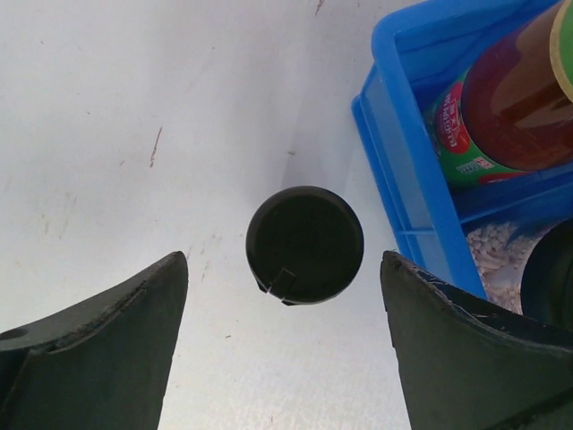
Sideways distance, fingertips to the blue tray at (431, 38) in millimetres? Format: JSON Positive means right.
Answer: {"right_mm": 65}
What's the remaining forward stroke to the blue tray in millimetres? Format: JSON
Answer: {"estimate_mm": 84}
